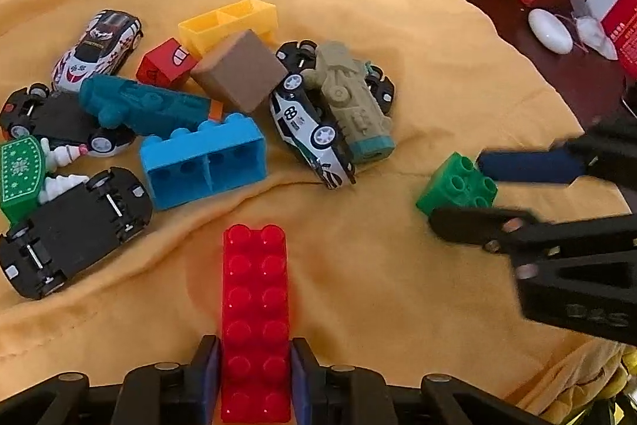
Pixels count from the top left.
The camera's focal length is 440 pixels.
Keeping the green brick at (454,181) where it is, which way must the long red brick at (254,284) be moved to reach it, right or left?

right

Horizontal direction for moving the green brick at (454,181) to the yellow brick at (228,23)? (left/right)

left

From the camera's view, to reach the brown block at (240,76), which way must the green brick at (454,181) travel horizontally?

left

